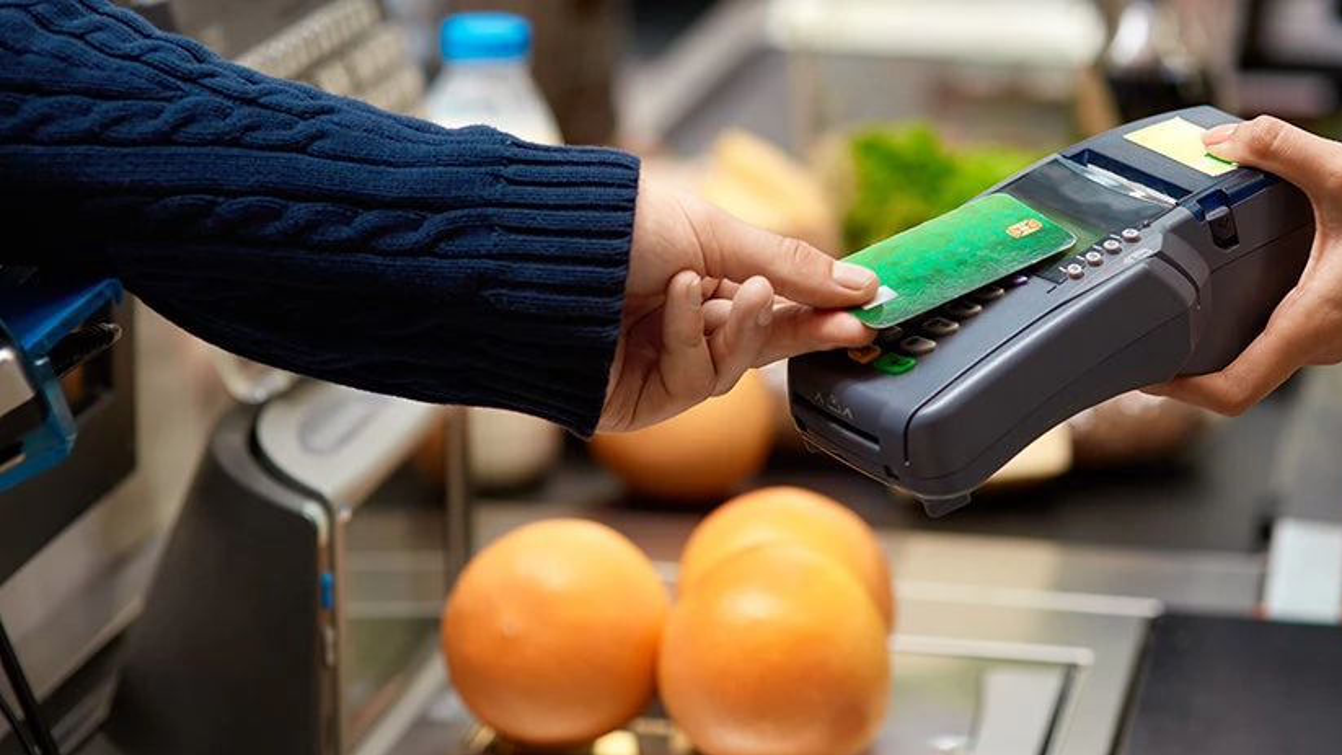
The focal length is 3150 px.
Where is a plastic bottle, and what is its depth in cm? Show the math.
Location: (519, 116)
Edge pixels: (486, 12), (512, 486)
Apparent size = √((512 - 486)² + (486 - 12)²) = 475 px
Physical size ≈ 22.3 cm
Distance = focal length × physical size / apparent size = 3150 × 22.3 / 475 = 147.9 cm
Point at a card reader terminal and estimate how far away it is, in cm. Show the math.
Location: (1067, 312)
Edge pixels: (830, 454), (1287, 183)
Apparent size = √((1287 - 830)² + (454 - 183)²) = 531 px
Physical size ≈ 17.6 cm
Distance = focal length × physical size / apparent size = 3150 × 17.6 / 531 = 104.4 cm
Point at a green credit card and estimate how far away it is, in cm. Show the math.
Location: (956, 256)
Edge pixels: (851, 310), (1050, 219)
Apparent size = √((1050 - 851)² + (310 - 219)²) = 219 px
Physical size ≈ 7.3 cm
Distance = focal length × physical size / apparent size = 3150 × 7.3 / 219 = 105.0 cm
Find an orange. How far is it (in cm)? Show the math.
Location: (555, 631)
Edge pixels: (491, 729), (620, 534)
Apparent size = √((620 - 491)² + (729 - 534)²) = 234 px
Physical size ≈ 8.9 cm
Distance = focal length × physical size / apparent size = 3150 × 8.9 / 234 = 119.8 cm
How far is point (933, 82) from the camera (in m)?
1.943
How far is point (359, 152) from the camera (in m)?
1.028
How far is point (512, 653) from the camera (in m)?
1.185
